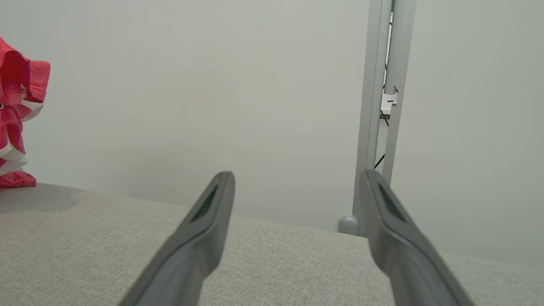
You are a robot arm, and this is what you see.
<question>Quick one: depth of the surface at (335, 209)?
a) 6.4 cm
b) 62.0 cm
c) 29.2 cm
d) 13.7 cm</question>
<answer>b)</answer>
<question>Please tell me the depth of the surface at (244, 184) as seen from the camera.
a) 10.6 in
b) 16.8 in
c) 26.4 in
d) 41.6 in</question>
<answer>c)</answer>
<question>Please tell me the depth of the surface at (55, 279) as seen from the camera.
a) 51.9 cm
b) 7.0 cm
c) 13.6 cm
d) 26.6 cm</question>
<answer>d)</answer>
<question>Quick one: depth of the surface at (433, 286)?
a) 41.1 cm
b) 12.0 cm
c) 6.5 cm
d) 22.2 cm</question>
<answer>c)</answer>
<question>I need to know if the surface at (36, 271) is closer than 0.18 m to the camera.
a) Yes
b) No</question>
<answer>b)</answer>
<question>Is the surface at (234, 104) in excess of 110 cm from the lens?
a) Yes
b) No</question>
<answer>b)</answer>
